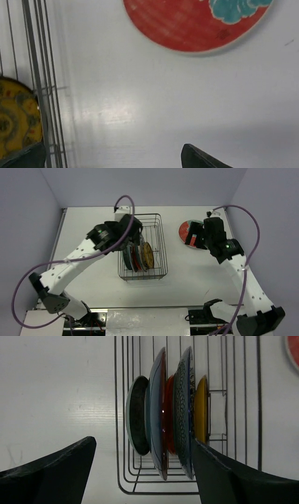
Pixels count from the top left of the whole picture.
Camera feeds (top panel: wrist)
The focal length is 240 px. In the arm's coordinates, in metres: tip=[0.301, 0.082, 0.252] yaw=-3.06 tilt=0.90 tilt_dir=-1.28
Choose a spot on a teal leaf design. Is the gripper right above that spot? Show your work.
Teal leaf design: at (230, 1)
Where the gripper would land: (156, 131)
Error right in the picture ≈ 0.105 m
Error up in the picture ≈ 0.184 m
Picture right, in the arm's axes = (cos(yaw), sin(yaw)) = (cos(-3.06), sin(-3.06)) = (-0.997, -0.082)
Picture up, in the arm's axes = (-sin(yaw), cos(yaw)) = (0.082, -0.997)
Move = error right * picture right + error up * picture up = 0.105 * (-0.997, -0.082) + 0.184 * (0.082, -0.997) = (-0.090, -0.192) m
Goal = tip + move = (0.301, 0.082) + (-0.090, -0.192) = (0.211, -0.110) m
Length of the move = sqrt((-0.090)^2 + (-0.192)^2) = 0.212 m
Lined up (within 0.02 m)? 0.212 >= 0.02, so no
